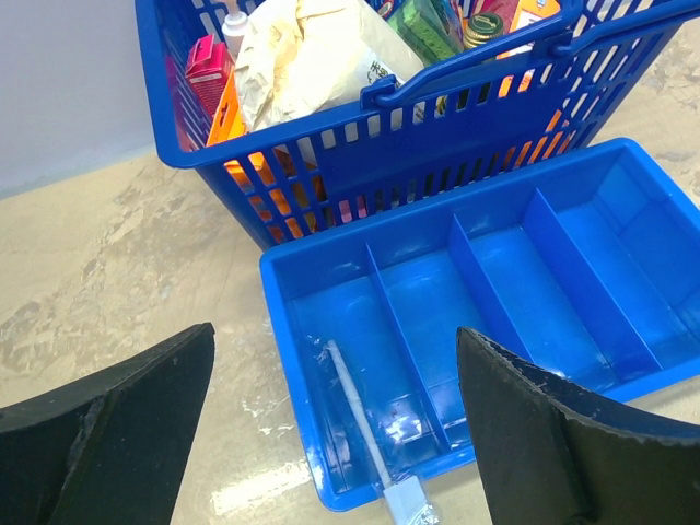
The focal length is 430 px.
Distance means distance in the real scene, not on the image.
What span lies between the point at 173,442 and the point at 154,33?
31.2cm

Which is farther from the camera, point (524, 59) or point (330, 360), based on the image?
point (330, 360)

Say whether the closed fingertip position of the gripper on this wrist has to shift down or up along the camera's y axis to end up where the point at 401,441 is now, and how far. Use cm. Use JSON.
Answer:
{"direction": "down", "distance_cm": 11.9}

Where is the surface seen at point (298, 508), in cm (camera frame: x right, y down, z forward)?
(-4.6, 19.1, 33.3)

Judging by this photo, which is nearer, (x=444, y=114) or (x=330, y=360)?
(x=444, y=114)

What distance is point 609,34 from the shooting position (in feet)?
0.90

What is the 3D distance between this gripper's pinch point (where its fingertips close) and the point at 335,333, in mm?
251

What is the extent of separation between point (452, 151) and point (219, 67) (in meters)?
0.20

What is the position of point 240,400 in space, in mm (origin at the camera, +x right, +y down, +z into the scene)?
(-104, 120, 378)

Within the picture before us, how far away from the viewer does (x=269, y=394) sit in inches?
14.89

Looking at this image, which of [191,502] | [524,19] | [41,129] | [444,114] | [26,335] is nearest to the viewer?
[444,114]

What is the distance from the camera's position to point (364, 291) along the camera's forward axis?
414mm

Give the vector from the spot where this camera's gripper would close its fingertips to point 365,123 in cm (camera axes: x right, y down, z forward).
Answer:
(1.4, -11.9, 13.4)

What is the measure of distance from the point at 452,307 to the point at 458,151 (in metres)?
0.14

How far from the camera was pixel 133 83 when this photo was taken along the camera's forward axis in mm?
489

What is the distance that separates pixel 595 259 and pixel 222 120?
0.36 meters

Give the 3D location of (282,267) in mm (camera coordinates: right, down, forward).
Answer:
(-63, 1, 361)

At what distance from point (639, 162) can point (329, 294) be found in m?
0.30

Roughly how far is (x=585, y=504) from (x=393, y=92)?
0.766 ft

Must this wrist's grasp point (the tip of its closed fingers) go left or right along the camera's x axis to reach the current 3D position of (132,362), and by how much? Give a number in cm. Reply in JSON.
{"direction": "left", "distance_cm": 4.8}

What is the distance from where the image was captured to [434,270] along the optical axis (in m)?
0.42

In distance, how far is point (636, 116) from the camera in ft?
1.65

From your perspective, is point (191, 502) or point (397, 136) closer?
point (397, 136)

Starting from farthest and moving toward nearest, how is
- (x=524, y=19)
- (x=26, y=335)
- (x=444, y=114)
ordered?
(x=26, y=335), (x=524, y=19), (x=444, y=114)

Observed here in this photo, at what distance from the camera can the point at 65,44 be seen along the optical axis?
0.43m

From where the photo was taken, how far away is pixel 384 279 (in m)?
0.42

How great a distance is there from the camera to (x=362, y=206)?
0.38 m
